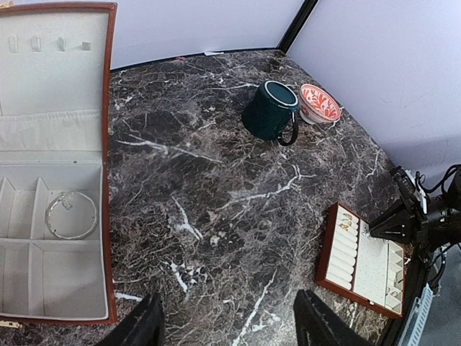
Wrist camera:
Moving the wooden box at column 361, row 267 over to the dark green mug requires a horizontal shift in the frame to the left.
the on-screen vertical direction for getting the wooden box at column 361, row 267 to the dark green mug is up
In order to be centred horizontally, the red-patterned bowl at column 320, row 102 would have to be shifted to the left.
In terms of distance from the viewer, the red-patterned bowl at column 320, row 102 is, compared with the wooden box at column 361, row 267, farther.
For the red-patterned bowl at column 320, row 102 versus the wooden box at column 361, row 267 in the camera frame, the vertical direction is up.
